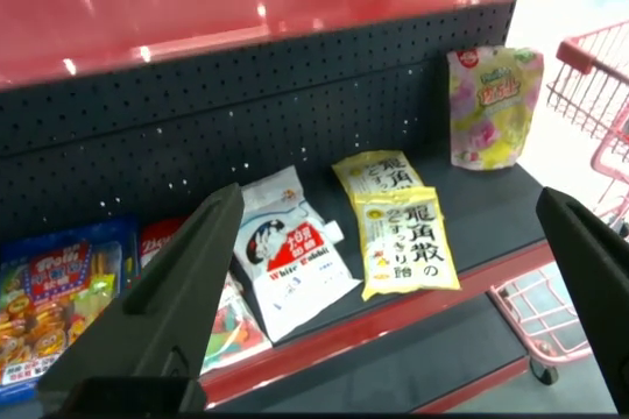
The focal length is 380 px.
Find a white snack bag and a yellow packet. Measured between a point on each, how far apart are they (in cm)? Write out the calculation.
White snack bag: at (292, 265), depth: about 50.7 cm
Yellow packet: at (407, 257), depth: about 52.9 cm
Gap across the image: about 15.4 cm
Depth gap = 52.9 - 50.7 = 2.2 cm
Straight-line distance = sqrt(gap across the image^2 + depth gap^2) = sqrt(15.4^2 + 2.2^2) = 15.6 cm
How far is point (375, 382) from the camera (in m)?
0.82
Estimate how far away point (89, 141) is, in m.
0.50
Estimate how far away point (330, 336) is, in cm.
48.9
